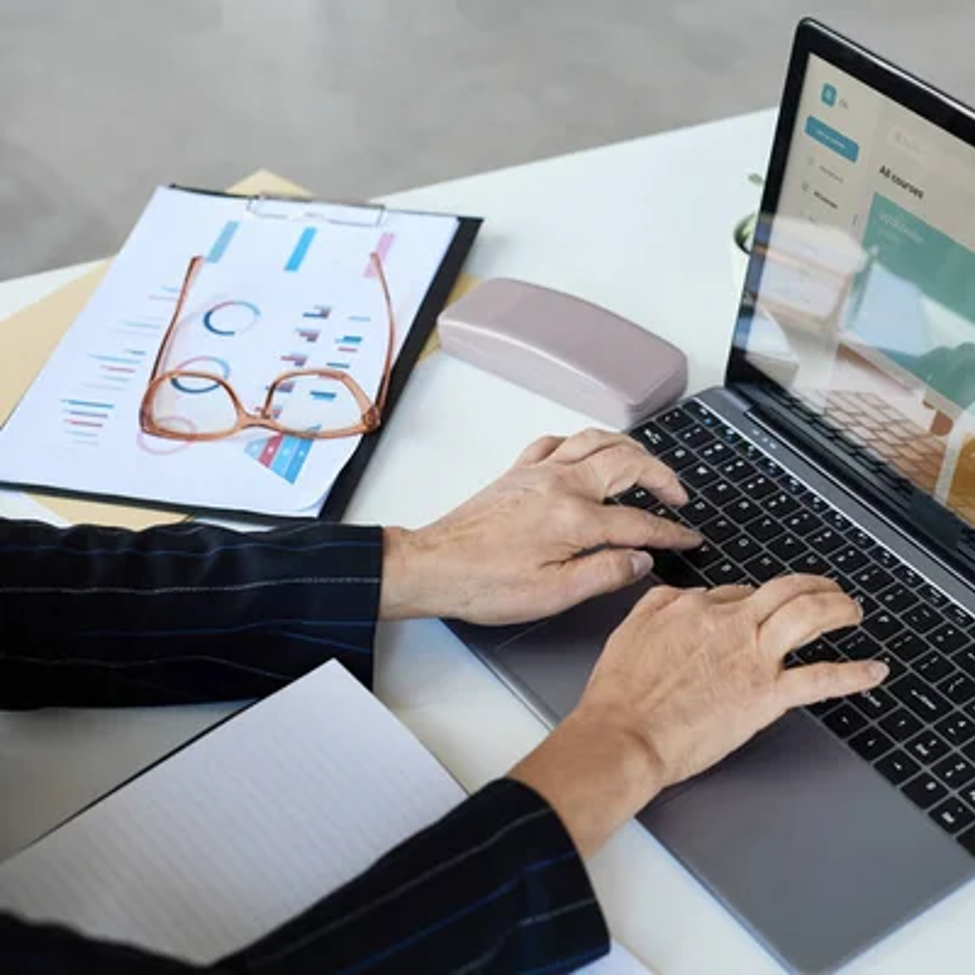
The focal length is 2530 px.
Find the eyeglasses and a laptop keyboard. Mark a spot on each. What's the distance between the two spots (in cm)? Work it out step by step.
Eyeglasses: pixel (310, 388), depth ~ 135.4 cm
Laptop keyboard: pixel (910, 625), depth ~ 122.1 cm
Offset in the image plane ~ 33.4 cm
Depth offset = 135.4 - 122.1 = 13.3 cm
Total distance = sqrt(offset in the image plane**2 + depth offset**2) = sqrt(33.4**2 + 13.3**2) = 36.0 cm
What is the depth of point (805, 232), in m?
1.281
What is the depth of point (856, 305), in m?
1.267
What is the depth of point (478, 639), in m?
1.222
